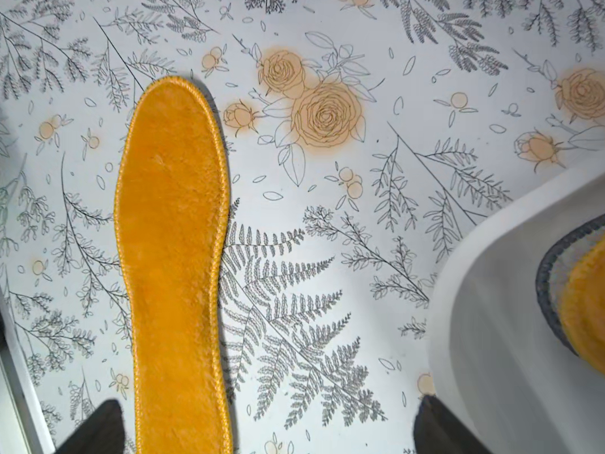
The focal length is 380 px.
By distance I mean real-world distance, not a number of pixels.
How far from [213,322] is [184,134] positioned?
11.3 cm

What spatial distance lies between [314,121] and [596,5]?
0.553ft

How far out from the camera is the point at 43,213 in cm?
25.2

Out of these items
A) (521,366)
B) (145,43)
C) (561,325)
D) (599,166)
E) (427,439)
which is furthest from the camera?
(145,43)

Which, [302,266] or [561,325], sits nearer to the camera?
[561,325]

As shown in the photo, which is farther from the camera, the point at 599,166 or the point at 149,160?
the point at 149,160

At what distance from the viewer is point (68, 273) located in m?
0.244

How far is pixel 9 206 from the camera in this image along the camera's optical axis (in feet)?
0.838

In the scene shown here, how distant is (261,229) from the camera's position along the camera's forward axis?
0.233m

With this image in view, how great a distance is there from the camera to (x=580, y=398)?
0.202 metres

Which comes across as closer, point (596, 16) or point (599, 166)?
point (599, 166)

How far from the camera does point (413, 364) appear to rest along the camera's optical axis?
0.214 metres

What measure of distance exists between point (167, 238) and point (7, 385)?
5.72 inches

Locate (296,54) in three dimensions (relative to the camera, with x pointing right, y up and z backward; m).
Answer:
(-0.005, 0.105, -0.244)

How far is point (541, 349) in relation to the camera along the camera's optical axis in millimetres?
206

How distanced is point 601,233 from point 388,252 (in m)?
0.094

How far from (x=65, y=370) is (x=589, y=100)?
0.344m

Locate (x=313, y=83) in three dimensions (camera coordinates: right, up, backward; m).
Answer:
(0.006, 0.085, -0.240)

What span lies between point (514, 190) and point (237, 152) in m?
0.160

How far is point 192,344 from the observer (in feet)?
0.717

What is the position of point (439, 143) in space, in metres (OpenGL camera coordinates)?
(0.078, 0.045, -0.227)

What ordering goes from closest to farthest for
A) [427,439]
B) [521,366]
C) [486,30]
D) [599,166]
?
[427,439] < [599,166] < [521,366] < [486,30]

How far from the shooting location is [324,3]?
246 millimetres
